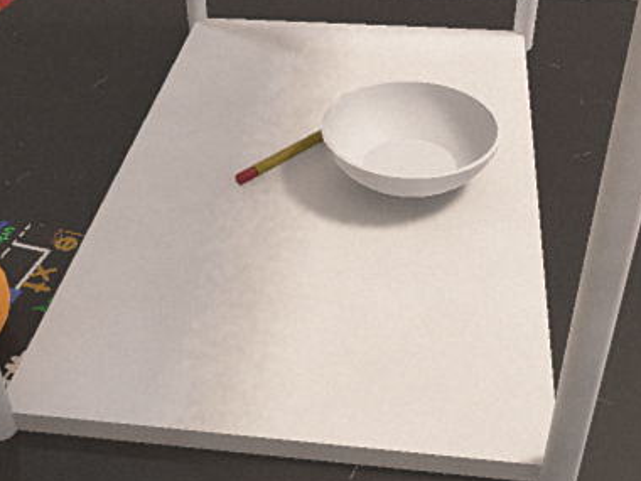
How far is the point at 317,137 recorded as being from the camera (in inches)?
26.34

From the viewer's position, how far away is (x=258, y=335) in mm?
529

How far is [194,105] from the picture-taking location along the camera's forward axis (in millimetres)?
719

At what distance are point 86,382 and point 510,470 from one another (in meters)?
0.227

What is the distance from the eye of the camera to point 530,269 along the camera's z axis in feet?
1.861

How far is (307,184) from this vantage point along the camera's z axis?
63.7 centimetres

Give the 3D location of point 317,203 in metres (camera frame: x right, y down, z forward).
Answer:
(-0.002, -0.025, 0.621)

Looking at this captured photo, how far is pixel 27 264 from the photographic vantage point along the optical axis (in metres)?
0.600

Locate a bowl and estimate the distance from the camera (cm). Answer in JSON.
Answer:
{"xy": [410, 135], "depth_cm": 67.2}

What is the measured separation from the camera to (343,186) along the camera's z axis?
0.635 m

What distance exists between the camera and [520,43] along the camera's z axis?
2.580 ft

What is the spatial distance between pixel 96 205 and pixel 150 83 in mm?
167

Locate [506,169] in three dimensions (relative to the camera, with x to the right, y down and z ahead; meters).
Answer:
(0.130, -0.050, 0.647)
